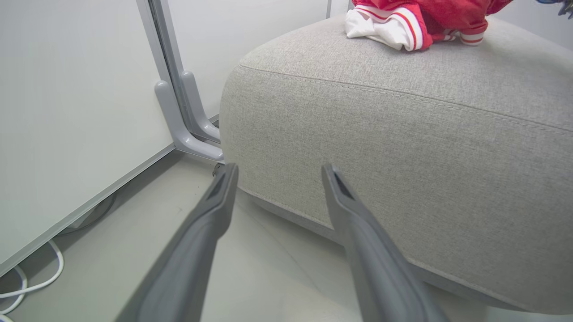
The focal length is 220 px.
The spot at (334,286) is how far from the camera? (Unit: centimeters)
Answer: 39.0 cm
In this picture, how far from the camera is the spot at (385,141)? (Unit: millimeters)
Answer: 233 mm
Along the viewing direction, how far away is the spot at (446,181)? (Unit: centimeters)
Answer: 22.0 cm
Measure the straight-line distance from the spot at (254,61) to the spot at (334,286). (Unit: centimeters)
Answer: 40.3 cm
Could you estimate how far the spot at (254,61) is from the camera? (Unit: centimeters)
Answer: 31.4 cm
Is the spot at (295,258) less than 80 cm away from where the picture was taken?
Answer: yes
